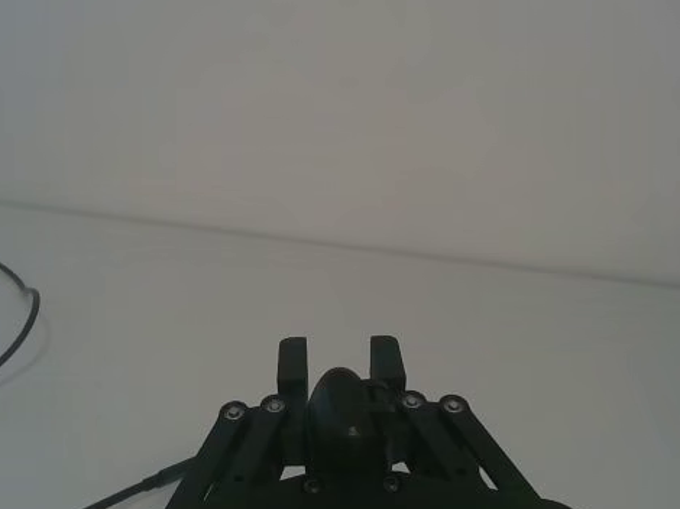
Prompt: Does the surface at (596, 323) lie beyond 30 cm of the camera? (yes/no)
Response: Yes

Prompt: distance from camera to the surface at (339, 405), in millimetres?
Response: 142 mm

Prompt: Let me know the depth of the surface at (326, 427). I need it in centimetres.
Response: 13.8 cm

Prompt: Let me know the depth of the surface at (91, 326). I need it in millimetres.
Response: 422 mm

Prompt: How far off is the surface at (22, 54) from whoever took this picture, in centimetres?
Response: 59.6 cm

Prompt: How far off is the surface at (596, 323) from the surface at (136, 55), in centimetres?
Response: 50.1 cm

